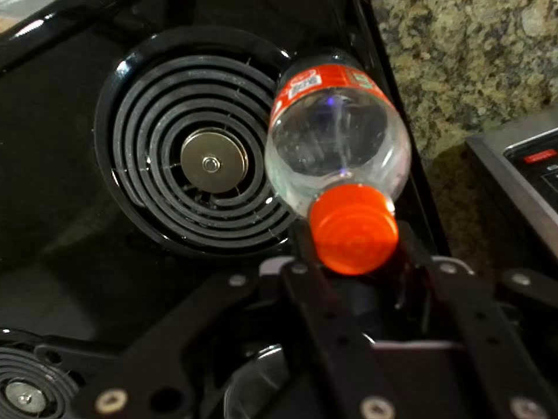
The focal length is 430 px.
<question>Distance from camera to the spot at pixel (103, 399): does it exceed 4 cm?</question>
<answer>yes</answer>
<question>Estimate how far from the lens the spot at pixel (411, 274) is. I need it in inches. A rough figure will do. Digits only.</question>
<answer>6</answer>
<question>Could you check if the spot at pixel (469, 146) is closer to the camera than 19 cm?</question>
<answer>no</answer>
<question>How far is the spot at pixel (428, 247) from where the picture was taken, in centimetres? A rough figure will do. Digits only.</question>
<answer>41</answer>
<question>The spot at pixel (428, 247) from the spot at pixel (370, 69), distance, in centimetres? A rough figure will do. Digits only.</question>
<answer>18</answer>
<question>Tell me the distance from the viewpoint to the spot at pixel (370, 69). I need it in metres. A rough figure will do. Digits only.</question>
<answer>0.34</answer>
